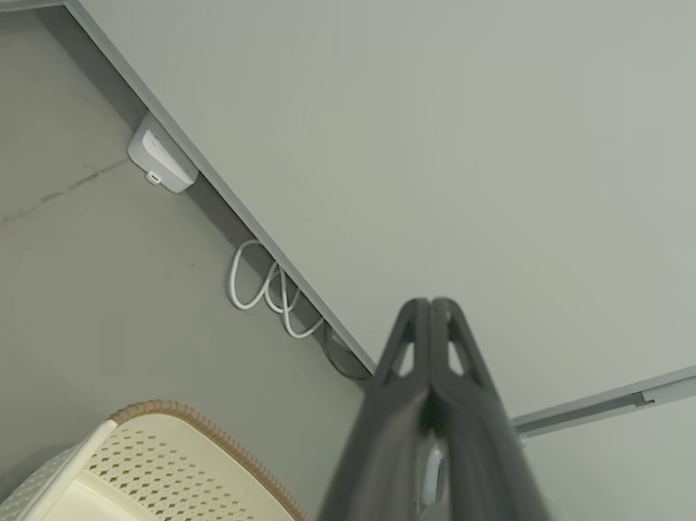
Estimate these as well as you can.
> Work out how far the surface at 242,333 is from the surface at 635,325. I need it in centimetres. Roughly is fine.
approximately 63 centimetres
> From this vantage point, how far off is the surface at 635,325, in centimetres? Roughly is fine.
approximately 71 centimetres
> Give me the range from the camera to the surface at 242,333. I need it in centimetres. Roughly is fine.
approximately 78 centimetres
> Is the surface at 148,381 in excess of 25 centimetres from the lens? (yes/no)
yes
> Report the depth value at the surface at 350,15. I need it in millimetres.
approximately 587 millimetres
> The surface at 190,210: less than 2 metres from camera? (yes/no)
yes
